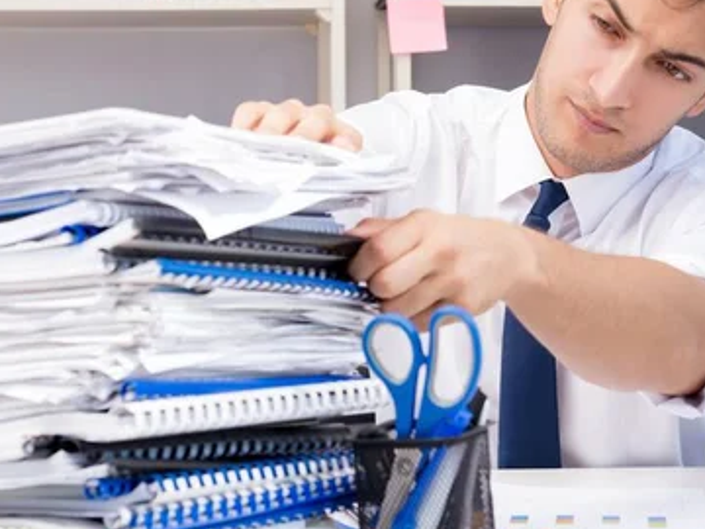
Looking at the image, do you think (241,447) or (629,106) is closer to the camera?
(241,447)

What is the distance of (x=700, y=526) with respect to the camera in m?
1.02

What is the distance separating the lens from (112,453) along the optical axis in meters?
0.73

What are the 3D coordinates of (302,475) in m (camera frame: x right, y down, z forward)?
(-0.03, 0.12, 0.83)

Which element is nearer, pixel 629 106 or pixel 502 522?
pixel 502 522

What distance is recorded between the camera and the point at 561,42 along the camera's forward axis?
5.72 ft

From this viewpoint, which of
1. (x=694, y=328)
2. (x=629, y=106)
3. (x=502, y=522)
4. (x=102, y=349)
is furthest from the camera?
(x=629, y=106)

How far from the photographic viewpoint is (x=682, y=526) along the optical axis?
1.02 m

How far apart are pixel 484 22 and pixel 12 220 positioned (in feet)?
6.74

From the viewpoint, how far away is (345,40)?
105 inches

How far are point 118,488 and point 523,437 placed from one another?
0.95m

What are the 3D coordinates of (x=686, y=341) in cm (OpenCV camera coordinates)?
(29, 7, 130)

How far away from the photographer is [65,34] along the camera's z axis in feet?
9.00

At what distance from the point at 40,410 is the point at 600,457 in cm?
102

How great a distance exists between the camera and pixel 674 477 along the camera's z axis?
133 centimetres

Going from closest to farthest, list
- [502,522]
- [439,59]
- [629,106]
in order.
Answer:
[502,522] → [629,106] → [439,59]

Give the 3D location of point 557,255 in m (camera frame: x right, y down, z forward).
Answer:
(0.14, -0.01, 1.04)

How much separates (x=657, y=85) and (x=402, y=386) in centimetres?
97

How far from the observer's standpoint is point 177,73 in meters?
2.76

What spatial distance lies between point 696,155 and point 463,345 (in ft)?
3.39

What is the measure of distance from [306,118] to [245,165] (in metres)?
0.36

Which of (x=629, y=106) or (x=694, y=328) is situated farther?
(x=629, y=106)

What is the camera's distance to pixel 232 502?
2.53 feet
